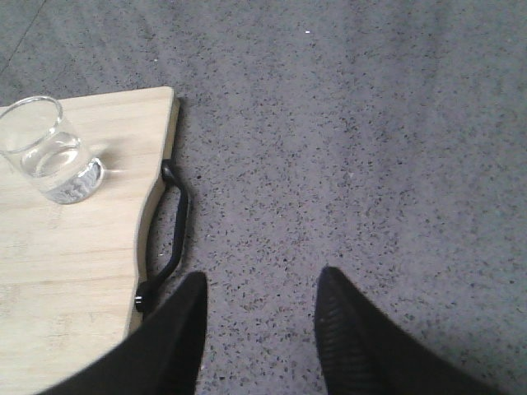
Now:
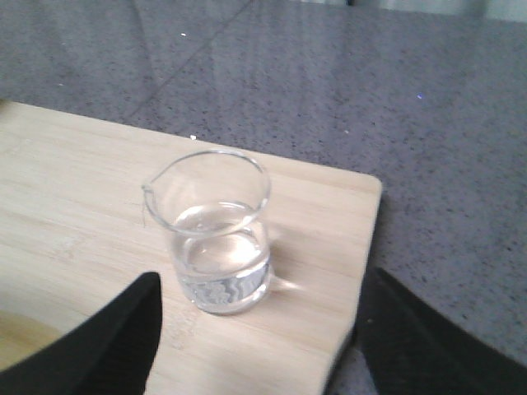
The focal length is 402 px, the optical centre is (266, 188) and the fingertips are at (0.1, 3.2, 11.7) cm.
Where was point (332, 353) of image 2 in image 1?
[145, 196]
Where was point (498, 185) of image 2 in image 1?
[258, 65]
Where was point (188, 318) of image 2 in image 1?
[56, 211]
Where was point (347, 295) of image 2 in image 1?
[153, 164]
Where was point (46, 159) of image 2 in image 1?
out of view
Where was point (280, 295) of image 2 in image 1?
[111, 178]
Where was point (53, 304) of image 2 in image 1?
out of view
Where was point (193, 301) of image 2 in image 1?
[56, 201]
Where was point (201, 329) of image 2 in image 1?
[65, 214]
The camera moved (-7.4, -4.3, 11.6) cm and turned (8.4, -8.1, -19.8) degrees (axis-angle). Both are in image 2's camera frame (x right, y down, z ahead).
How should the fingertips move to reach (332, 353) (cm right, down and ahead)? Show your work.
Same point in image 1: (145, 196)
Lens distortion: small
With the camera's turn undone = (145, 196) rotated by (-8.4, 8.1, 19.8) degrees = (198, 222)
Shift in x = 198 - 332 = -134 px
Pixels from centre = 198 - 266 = -68 px
Depth = (focal length × move right - pixels from centre × move ahead) / shift = (402 × (-7.4) - (-68) × 11.6) / (-134) = (-2974.8 - (-788.8)) / (-134) = -2186 / (-134) = 16.3 cm
Right of the camera = (x - centre x) × depth / focal length = (332 - 266) × 16.3 / 402 = 2.7 cm
Down from the camera = (y - centre y) × depth / focal length = (353 - 188) × 16.3 / 402 = 6.7 cm
Offset = (right, down, depth) - fingertips = (2.7, 6.7, 16.3) - (0.1, 3.2, 11.7) = (2.6, 3.5, 4.6) cm
Between the fingers? no
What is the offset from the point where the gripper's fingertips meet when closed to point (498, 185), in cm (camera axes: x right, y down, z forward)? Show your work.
Same point in image 1: (258, 65)
Lens distortion: small
With the camera's turn undone = (258, 65) rotated by (-8.4, 8.1, 19.8) degrees = (345, 139)
Shift in x = 345 - 498 = -153 px
Pixels from centre = 345 - 266 = 79 px
Depth = (focal length × move right - pixels from centre × move ahead) / shift = (402 × (-7.4) - 79 × 11.6) / (-153) = (-2974.8 - 916.4) / (-153) = -3891.2 / (-153) = 25.4 cm
Right of the camera ≈ 14.5 cm
Down from the camera ≈ -0.2 cm
Offset = (right, down, depth) - fingertips = (14.5, -0.2, 25.4) - (0.1, 3.2, 11.7) = (14.4, -3.4, 13.7) cm
Between the fingers? no
